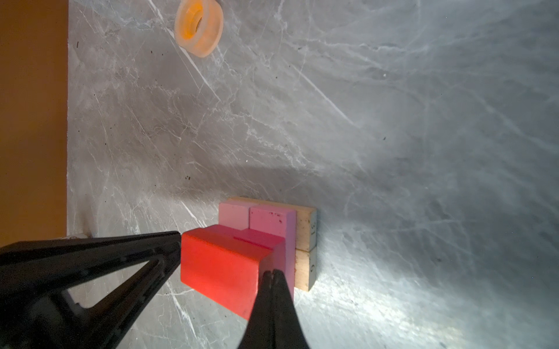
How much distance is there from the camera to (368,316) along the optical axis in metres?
0.12

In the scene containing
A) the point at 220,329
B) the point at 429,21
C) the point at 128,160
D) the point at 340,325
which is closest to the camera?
the point at 429,21

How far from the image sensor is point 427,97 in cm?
10.7

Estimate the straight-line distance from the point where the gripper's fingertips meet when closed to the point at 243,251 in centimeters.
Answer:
2.0

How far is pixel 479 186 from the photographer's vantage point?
9.6 cm

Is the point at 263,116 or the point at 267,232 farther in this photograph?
the point at 263,116

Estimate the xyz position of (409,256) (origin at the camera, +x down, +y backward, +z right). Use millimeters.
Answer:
(47, -111, 77)

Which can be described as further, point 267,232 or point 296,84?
point 296,84

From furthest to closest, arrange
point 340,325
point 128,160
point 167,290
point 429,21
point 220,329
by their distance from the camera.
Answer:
point 128,160, point 167,290, point 220,329, point 340,325, point 429,21

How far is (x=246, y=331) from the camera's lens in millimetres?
61

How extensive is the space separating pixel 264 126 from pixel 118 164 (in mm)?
277

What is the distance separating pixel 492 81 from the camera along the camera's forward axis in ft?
0.31

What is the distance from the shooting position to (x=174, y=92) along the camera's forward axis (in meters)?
0.23

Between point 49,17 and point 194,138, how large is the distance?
0.56 metres

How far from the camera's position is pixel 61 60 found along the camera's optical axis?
449 mm

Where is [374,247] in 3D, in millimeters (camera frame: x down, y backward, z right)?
(45, -120, 62)

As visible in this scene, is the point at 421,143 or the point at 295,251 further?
the point at 295,251

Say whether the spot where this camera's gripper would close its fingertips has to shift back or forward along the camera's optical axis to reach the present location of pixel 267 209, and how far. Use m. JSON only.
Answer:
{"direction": "forward", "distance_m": 0.034}

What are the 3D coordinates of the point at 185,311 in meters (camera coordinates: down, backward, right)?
(0.149, -0.219, -0.098)

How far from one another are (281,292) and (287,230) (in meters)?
0.04

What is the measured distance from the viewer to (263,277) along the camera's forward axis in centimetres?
8.7

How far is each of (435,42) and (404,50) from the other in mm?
14

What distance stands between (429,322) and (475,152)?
8.7cm

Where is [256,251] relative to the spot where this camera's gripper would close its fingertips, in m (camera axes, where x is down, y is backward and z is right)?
(-0.010, -0.008, -0.008)

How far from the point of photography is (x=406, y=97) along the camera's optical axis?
0.11 metres

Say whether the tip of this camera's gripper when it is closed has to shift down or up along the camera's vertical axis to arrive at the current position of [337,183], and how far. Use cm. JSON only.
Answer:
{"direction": "up", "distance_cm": 4.1}

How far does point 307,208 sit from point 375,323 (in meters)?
0.08
